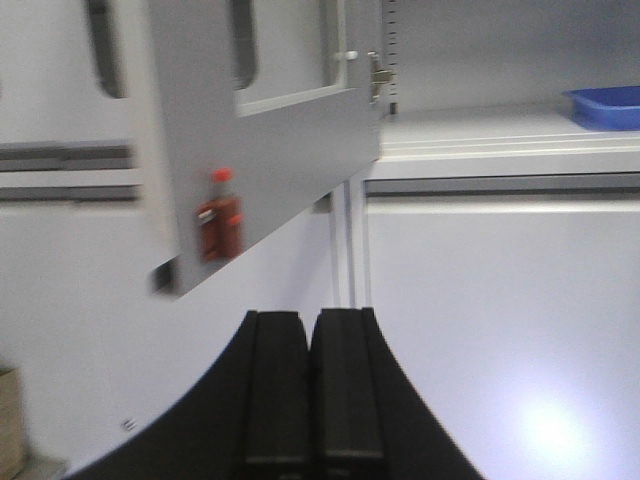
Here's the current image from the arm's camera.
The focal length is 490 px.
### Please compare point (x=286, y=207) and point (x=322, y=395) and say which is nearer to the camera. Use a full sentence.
Of point (x=286, y=207) and point (x=322, y=395), the camera is closer to point (x=322, y=395).

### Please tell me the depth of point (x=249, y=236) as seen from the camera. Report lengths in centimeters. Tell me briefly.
The camera depth at point (x=249, y=236) is 36.1 cm.

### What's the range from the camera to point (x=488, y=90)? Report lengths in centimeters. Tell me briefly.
Point (x=488, y=90) appears at a camera distance of 103.2 cm.

